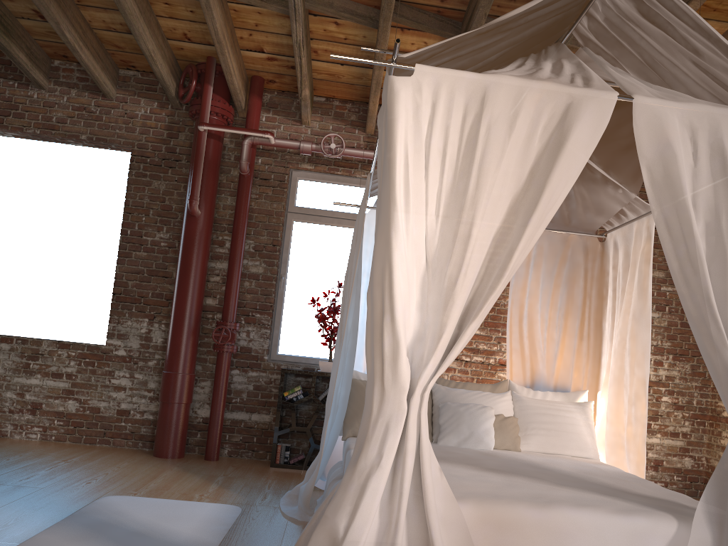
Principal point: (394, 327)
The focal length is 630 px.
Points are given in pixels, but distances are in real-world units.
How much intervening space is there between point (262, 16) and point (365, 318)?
2359 millimetres

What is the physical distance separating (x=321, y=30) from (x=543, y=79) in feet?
9.60

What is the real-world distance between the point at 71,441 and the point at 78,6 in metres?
3.53

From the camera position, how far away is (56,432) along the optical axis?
547 centimetres

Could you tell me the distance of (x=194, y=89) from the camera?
5293mm

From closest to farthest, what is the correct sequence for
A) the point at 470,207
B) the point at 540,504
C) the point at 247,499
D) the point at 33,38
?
1. the point at 470,207
2. the point at 540,504
3. the point at 247,499
4. the point at 33,38

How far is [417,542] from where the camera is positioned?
7.41 feet

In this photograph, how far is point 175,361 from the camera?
5294mm

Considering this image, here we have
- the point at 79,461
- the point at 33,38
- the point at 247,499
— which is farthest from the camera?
the point at 33,38

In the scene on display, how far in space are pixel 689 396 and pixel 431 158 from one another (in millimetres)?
4772

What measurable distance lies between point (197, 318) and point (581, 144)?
12.8 ft

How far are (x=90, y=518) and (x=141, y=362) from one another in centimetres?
244

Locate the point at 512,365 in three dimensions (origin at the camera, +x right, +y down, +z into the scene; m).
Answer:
(0.86, 0.28, 4.60)

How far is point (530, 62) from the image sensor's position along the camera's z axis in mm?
2881

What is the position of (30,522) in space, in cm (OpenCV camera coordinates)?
(-185, 99, 319)

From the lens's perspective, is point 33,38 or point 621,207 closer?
point 621,207

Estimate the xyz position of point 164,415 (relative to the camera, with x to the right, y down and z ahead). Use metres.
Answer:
(-1.94, 0.74, 5.27)

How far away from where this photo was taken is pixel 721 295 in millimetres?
2429

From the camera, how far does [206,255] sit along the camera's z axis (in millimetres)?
5432

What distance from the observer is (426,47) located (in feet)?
7.65

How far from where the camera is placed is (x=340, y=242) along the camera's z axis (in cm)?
588

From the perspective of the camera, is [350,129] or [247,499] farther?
[350,129]
